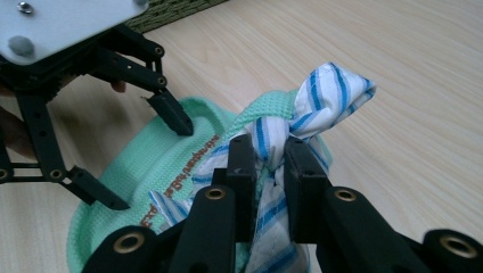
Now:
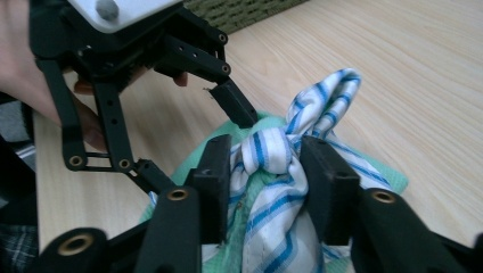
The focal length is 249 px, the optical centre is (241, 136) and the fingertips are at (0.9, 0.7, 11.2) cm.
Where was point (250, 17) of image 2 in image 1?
[191, 6]
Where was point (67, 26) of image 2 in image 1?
out of view
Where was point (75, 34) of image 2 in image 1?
out of view
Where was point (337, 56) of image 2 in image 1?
[274, 46]
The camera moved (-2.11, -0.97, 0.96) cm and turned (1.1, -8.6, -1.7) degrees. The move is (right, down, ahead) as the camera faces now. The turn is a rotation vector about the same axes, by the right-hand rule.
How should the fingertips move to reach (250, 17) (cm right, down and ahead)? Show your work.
Same point in image 1: (191, 6)
Lens distortion: small
With the camera's turn undone = (191, 6) rotated by (-1.1, 8.6, 1.7) degrees = (233, 13)
Disparity in x = 233 − 250 = -17 px
Pixels from centre = 233 − 241 = -8 px
Depth = (focal length × move right − pixels from centre × move ahead) / disparity = (249 × (-2.11) − (-8) × 0.96) / (-17) = (-525.39 − (-7.68)) / (-17) = -517.71 / (-17) = 30.5 cm
Right of the camera = (x − centre x) × depth / focal length = (250 − 241) × 30.5 / 249 = 1.1 cm
Down from the camera = (y − centre y) × depth / focal length = (17 − 136) × 30.5 / 249 = -14.6 cm
Offset = (right, down, depth) − fingertips = (1.1, -14.6, 30.5) − (0.9, 0.7, 11.2) = (0.2, -15.3, 19.3) cm
Between the fingers? no
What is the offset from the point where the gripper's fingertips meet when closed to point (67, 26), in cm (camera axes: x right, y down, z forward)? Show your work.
Same point in image 1: out of view, so can't triangulate
Depth ≈ 12.1 cm
Right of the camera = (x − centre x) × depth / focal length = (67 − 241) × 12.1 / 249 = -8.5 cm
Down from the camera = (y − centre y) × depth / focal length = (26 − 136) × 12.1 / 249 = -5.3 cm
Offset = (right, down, depth) − fingertips = (-8.5, -5.3, 12.1) − (0.9, 0.7, 11.2) = (-9.4, -6.0, 0.9) cm
Between the fingers? no
